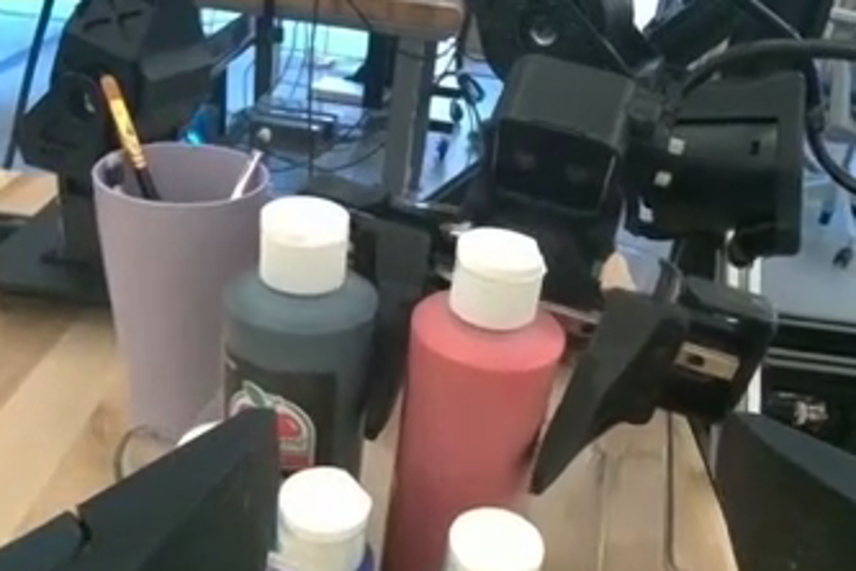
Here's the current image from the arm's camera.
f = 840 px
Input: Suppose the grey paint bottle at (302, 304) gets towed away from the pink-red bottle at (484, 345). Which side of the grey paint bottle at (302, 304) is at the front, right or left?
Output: left
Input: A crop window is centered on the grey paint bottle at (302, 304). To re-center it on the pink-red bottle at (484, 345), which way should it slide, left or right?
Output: right
